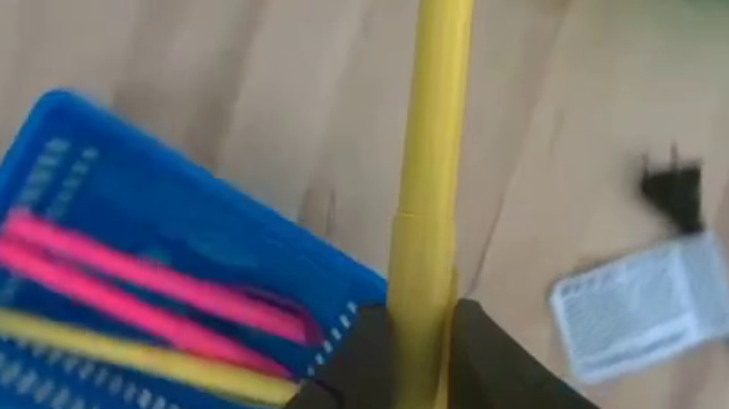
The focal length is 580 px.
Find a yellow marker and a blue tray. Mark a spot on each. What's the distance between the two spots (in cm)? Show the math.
Yellow marker: pixel (429, 122), depth ≈ 10.1 cm
Blue tray: pixel (38, 159), depth ≈ 20.7 cm
Difference in the image plane ≈ 12.7 cm
Depth difference = 20.7 − 10.1 = 10.6 cm
Distance = √(difference in the image plane² + depth difference²) = √(12.7² + 10.6²) = 16.5 cm
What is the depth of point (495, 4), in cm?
26.9
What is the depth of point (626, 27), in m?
0.28
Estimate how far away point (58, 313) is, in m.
0.24
